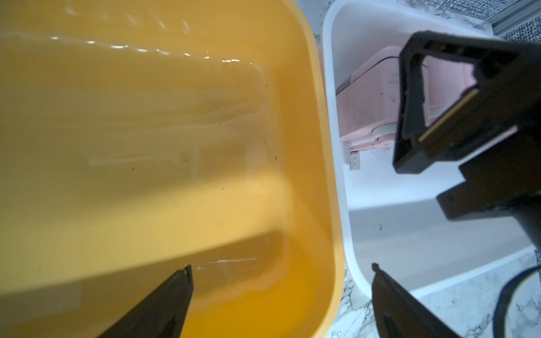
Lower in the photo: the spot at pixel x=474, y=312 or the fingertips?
The spot at pixel x=474, y=312.
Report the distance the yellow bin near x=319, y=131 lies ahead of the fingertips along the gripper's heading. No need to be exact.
About 7 centimeters.
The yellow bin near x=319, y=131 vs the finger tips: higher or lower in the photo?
Higher.
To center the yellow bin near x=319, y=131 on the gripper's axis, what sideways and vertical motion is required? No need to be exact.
Right by 3 centimeters, up by 5 centimeters.
